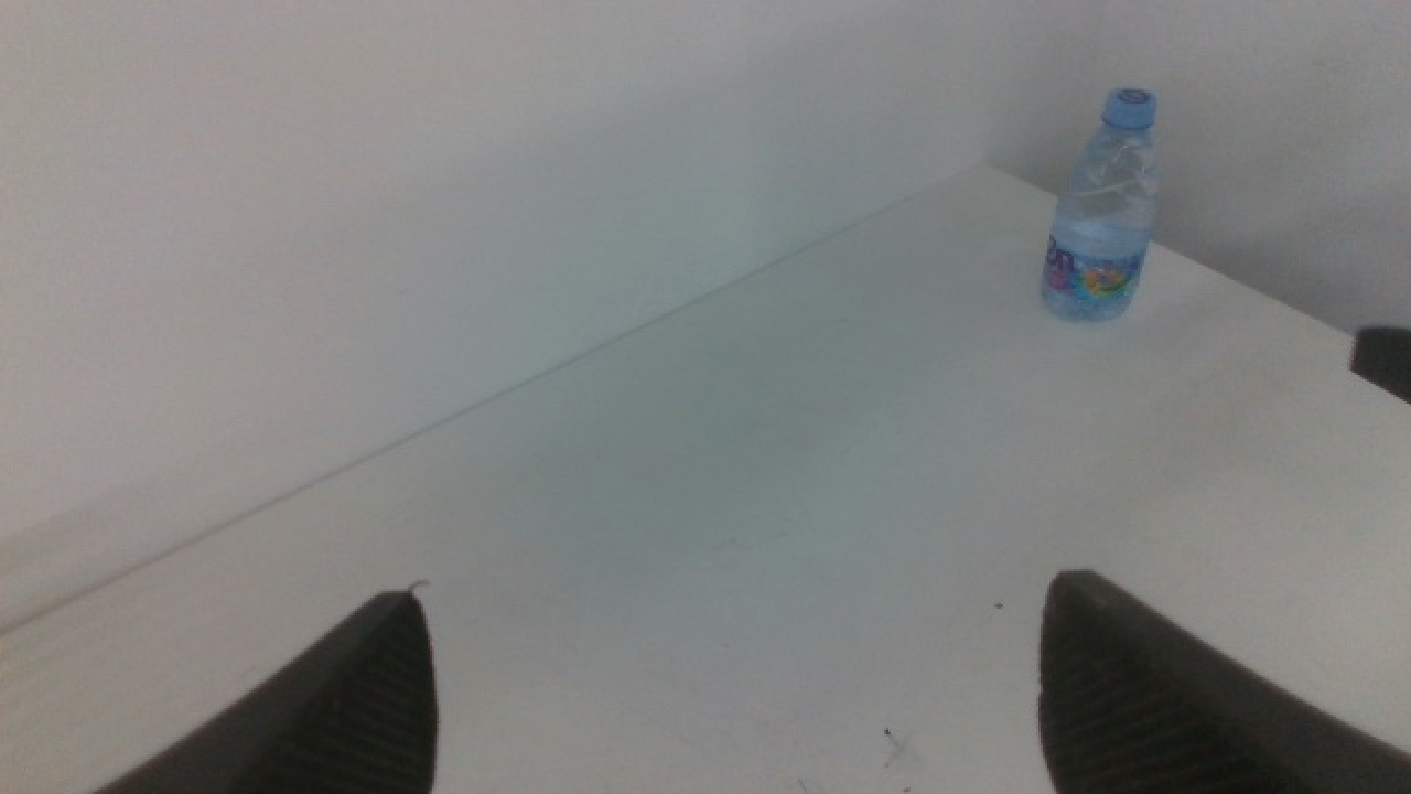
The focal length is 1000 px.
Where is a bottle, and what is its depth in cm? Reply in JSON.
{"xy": [1105, 217], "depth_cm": 67.0}
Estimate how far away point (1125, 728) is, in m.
0.10
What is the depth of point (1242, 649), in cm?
51.0
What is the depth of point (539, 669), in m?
0.54
